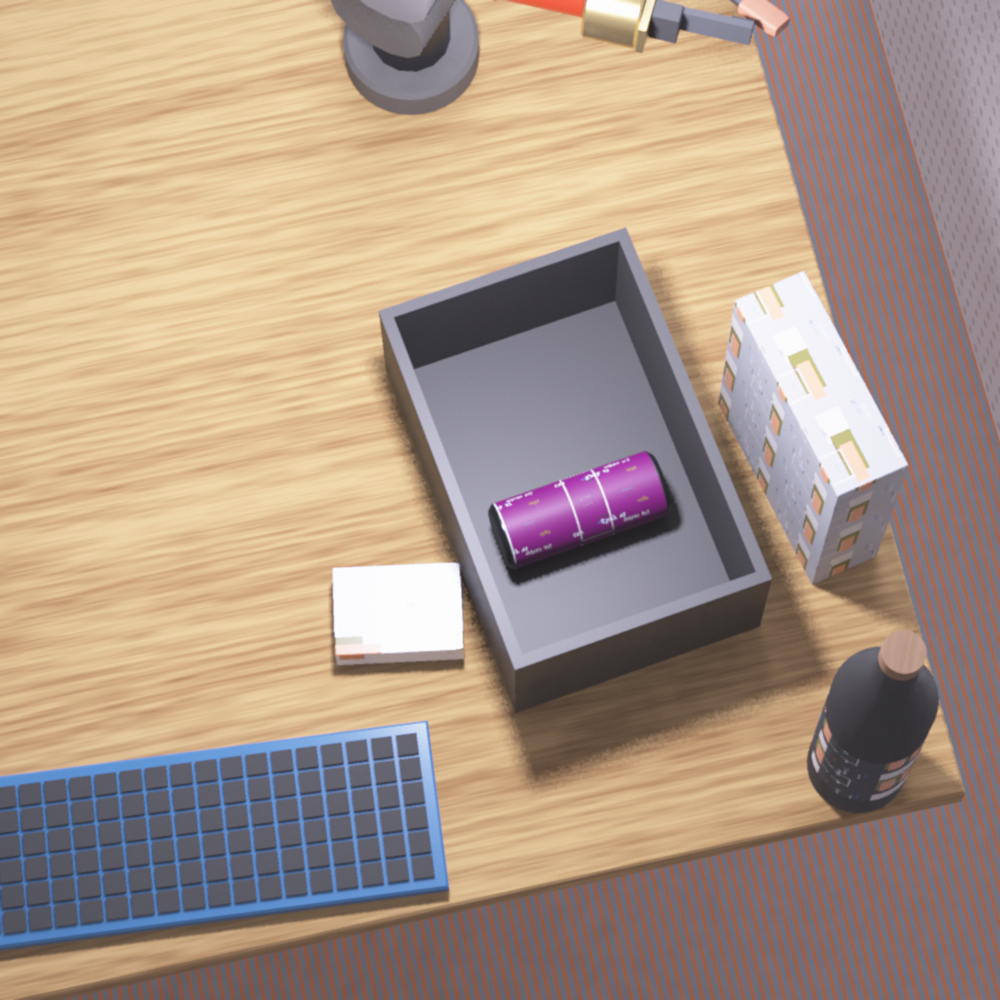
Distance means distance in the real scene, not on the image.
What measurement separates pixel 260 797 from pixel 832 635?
45.4 centimetres

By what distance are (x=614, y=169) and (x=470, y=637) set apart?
1.352 feet

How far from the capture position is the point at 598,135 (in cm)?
244.3

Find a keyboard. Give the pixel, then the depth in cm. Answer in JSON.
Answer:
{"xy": [219, 835], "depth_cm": 223.6}

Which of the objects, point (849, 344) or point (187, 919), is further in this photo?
point (849, 344)

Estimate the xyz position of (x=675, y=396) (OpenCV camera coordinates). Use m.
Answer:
(0.133, -0.078, 2.272)

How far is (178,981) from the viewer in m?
3.126

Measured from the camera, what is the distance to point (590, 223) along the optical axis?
2.417m

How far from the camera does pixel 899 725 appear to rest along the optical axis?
81.07 inches

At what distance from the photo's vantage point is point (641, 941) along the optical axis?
10.289ft

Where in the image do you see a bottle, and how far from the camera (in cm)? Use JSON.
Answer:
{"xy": [873, 724], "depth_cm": 206.1}

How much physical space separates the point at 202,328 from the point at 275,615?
24.8cm

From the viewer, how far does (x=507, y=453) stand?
2.349 m

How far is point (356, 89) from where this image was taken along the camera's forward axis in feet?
8.066

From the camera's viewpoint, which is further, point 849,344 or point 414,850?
point 849,344

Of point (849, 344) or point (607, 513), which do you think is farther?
point (849, 344)

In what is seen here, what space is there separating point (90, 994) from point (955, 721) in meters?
0.960

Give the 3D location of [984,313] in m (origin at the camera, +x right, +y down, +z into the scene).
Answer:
(0.527, -0.203, 3.262)

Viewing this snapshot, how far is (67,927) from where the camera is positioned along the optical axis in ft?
7.274
